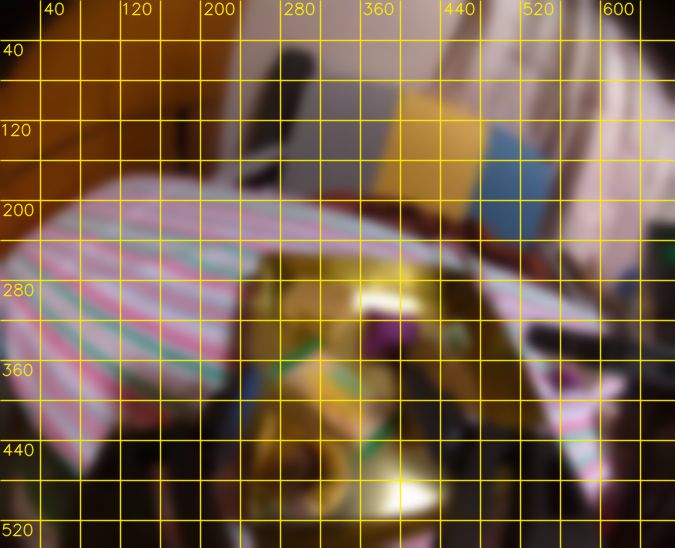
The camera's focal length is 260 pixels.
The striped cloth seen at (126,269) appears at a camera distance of 279 millimetres.
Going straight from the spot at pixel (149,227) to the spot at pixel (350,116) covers 818 millimetres.
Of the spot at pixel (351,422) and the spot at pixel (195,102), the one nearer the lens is the spot at pixel (351,422).
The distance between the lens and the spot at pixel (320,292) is 276 millimetres.
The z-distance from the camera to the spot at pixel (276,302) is 293 millimetres.
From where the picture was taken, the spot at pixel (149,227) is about 358 millimetres away.
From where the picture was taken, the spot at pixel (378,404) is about 198 millimetres away.
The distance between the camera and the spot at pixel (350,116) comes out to 812 millimetres.
